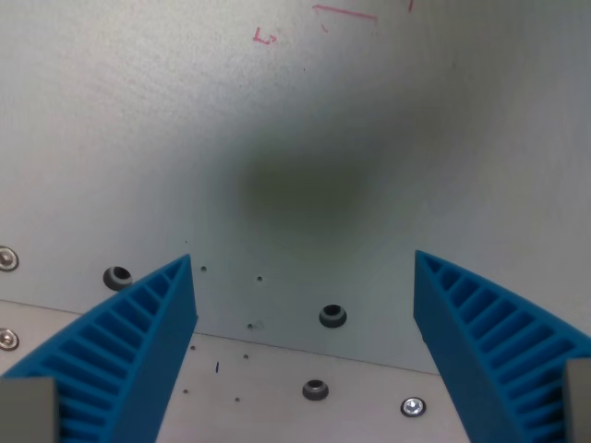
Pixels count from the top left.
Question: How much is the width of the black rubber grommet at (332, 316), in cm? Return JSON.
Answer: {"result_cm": 2}

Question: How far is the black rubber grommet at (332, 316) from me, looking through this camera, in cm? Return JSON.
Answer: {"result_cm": 37}

